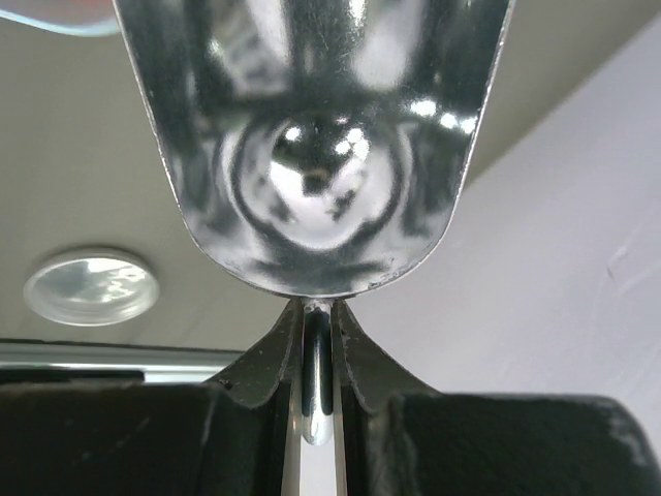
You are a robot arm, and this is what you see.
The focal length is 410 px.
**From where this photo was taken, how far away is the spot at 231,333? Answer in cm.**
44.8 centimeters.

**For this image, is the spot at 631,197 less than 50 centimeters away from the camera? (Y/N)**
Y.

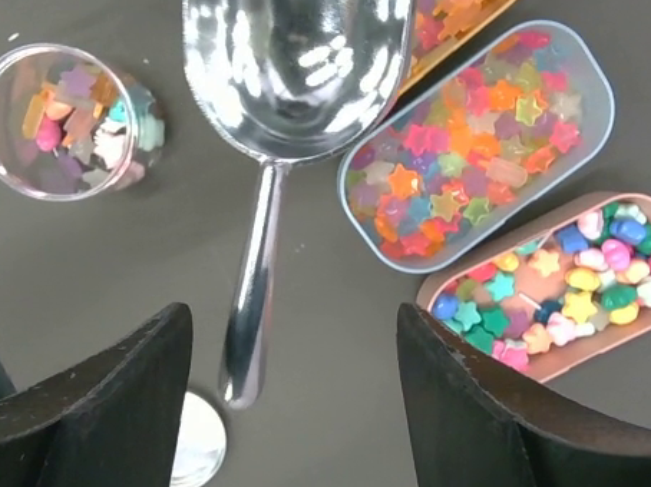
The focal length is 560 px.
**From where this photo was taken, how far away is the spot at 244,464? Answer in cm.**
44.0 centimeters.

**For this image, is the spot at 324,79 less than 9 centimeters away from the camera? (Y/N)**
N.

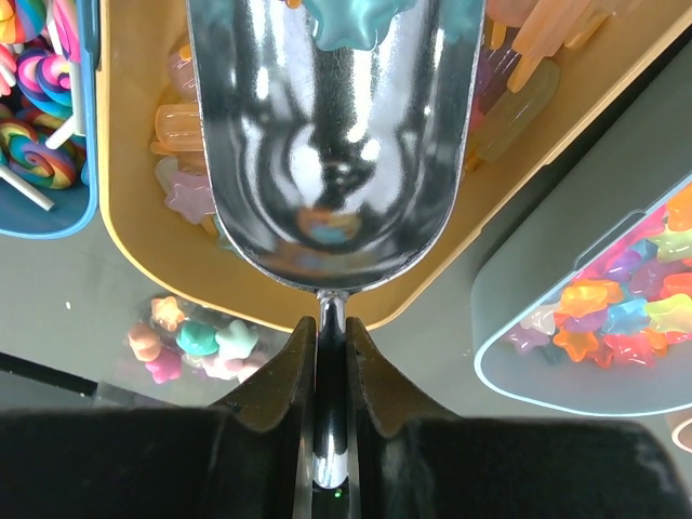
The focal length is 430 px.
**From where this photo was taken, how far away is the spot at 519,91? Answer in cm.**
10.5 centimeters.

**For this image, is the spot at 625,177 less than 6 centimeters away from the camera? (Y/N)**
N.

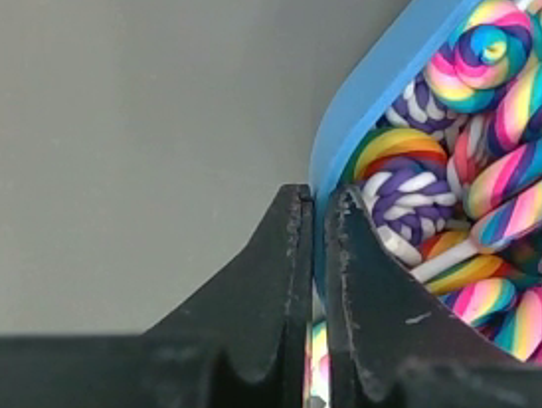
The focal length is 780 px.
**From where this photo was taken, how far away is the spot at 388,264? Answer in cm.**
10.3 centimeters.

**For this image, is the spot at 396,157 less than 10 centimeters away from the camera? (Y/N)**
N.

